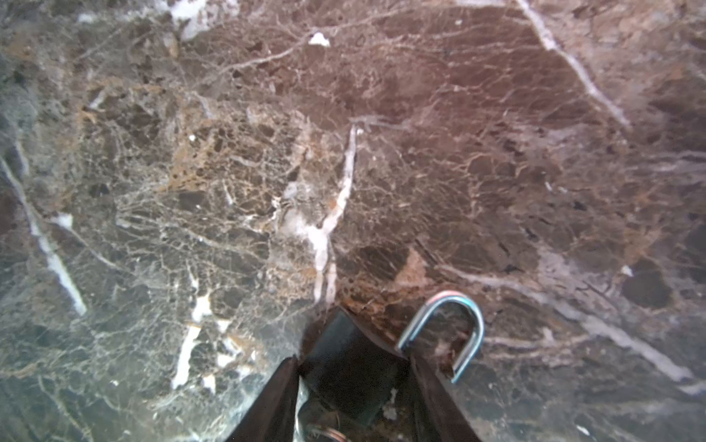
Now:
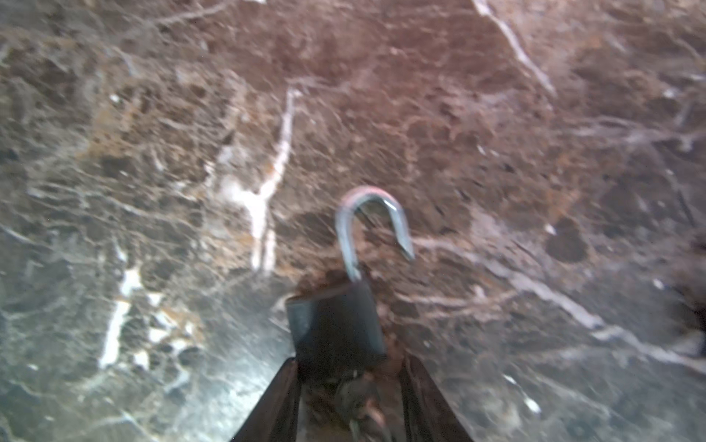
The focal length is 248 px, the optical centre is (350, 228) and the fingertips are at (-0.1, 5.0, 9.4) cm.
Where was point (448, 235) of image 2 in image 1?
[514, 274]
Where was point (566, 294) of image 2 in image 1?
[646, 341]
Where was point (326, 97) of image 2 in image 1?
[388, 135]
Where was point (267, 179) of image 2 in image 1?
[329, 214]
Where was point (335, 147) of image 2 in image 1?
[397, 183]
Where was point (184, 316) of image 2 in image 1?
[250, 343]
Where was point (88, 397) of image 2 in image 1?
[161, 415]
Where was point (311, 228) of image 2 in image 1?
[372, 263]
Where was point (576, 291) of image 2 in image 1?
[659, 339]
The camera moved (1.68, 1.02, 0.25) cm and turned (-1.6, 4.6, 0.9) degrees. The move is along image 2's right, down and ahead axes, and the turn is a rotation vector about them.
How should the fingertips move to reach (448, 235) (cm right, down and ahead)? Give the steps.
Match in image 1: (514, 274)
Lens distortion: small
Without the rotation = (514, 274) rotated by (1.6, -4.6, -0.9) degrees = (487, 263)
Disparity in x = 487 - 448 = 39 px
Pixels from centre = 487 - 350 = 137 px
Depth = (focal length × move right - pixels from centre × move ahead) / disparity = (248 × 1.68 - 137 × 0.25) / 39 = (416.64 - 34.25) / 39 = 382.39 / 39 = 9.8 cm
Right of the camera = (x - centre x) × depth / focal length = (448 - 350) × 9.8 / 248 = 3.9 cm
Down from the camera = (y - centre y) × depth / focal length = (235 - 228) × 9.8 / 248 = 0.3 cm
From the fingertips = (right, down, depth) - fingertips = (3.9, 0.3, 9.8) - (-0.1, 5.0, 9.4) = (4.0, -4.7, 0.4) cm
Between the fingers? no
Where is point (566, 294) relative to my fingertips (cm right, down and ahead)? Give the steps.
Match in image 1: (646, 341)
Lens distortion: small
Without the rotation = (646, 341) rotated by (1.6, -4.6, -0.9) degrees = (600, 320)
Disparity in x = 600 - 566 = 34 px
Pixels from centre = 600 - 350 = 250 px
Depth = (focal length × move right - pixels from centre × move ahead) / disparity = (248 × 1.68 - 250 × 0.25) / 34 = (416.64 - 62.5) / 34 = 354.14 / 34 = 10.4 cm
Right of the camera ≈ 9.1 cm
Down from the camera ≈ 2.5 cm
From the fingertips = (right, down, depth) - fingertips = (9.1, 2.5, 10.4) - (-0.1, 5.0, 9.4) = (9.2, -2.5, 1.0) cm
Between the fingers? no
